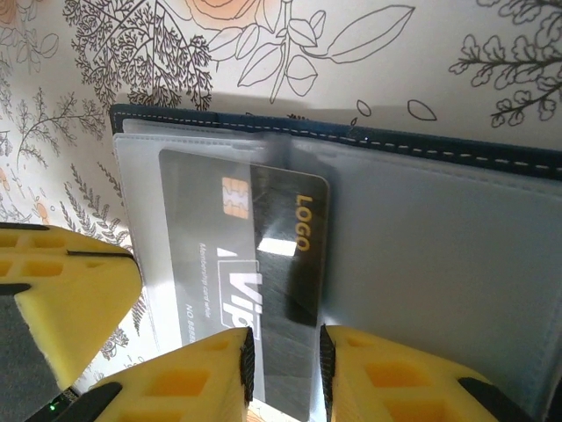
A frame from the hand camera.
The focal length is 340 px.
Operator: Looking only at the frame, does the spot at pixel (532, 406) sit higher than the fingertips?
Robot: no
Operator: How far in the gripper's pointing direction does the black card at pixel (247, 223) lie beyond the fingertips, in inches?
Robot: 0.6
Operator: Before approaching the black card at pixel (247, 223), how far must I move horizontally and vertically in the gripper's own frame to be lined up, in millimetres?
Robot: left by 11, up by 28
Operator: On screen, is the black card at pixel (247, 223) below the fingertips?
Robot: no
